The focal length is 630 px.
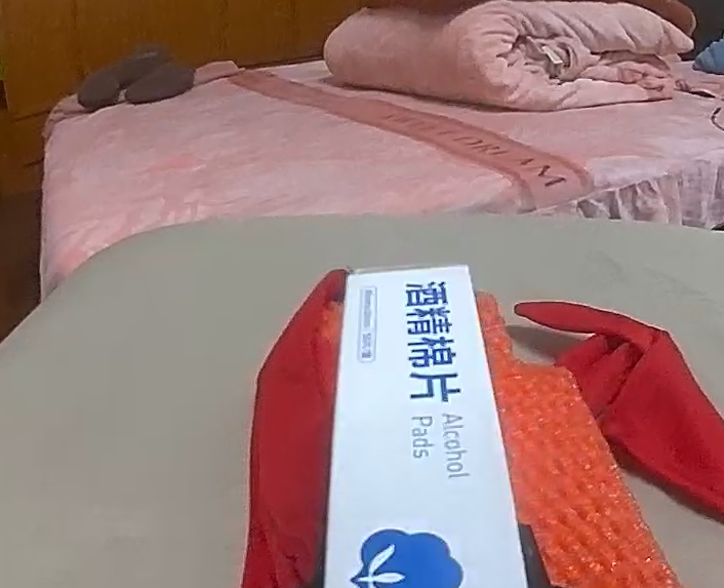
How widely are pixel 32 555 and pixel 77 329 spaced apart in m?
0.193

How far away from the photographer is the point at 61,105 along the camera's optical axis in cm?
173.6

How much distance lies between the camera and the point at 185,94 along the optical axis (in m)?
1.684

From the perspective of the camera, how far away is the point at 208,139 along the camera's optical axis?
1.100 metres

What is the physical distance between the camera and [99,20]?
269.2cm

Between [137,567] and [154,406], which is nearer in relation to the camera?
[137,567]

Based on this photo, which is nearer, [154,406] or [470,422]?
[470,422]

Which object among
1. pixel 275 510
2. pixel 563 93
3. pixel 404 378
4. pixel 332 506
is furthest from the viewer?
pixel 563 93

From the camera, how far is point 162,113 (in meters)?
1.430

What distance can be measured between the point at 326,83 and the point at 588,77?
682mm

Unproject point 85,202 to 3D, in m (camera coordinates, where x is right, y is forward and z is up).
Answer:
(-0.391, 0.826, 0.137)

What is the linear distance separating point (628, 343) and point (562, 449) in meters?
0.115

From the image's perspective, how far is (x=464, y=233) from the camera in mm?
465

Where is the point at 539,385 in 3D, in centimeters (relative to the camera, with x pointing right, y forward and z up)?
(6.1, 20.9, -3.1)

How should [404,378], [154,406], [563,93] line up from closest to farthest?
[404,378]
[154,406]
[563,93]

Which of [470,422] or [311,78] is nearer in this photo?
[470,422]

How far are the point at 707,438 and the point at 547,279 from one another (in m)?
0.186

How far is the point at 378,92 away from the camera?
1.402 metres

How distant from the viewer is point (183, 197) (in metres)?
0.797

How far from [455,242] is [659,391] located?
0.751 ft

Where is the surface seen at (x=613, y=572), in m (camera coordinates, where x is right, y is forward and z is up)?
(0.064, 0.139, -0.070)

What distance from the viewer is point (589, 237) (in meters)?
0.451

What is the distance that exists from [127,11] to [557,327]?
3.097 m
